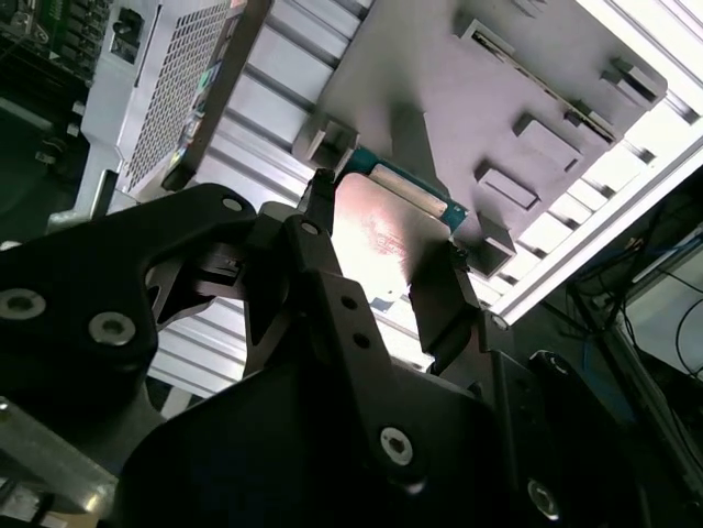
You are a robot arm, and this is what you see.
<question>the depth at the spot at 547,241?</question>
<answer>Roughly 41.4 centimeters</answer>
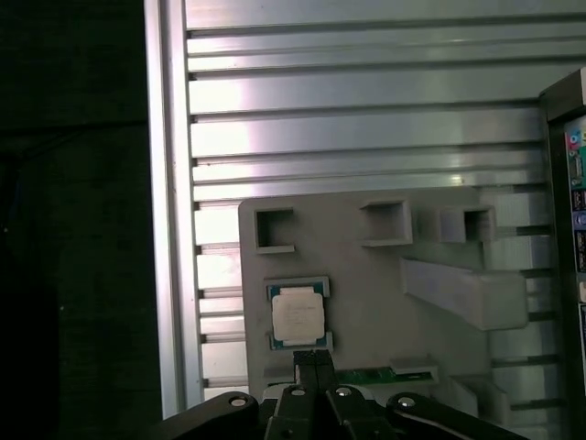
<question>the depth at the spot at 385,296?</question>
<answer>Roughly 32.3 centimeters</answer>
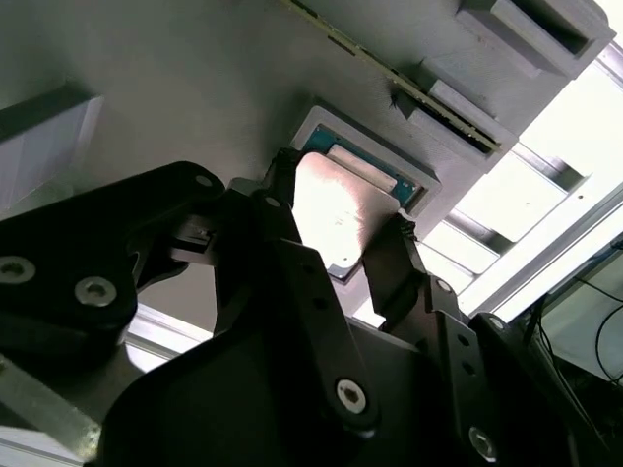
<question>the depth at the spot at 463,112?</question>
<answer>Roughly 12.1 centimeters</answer>
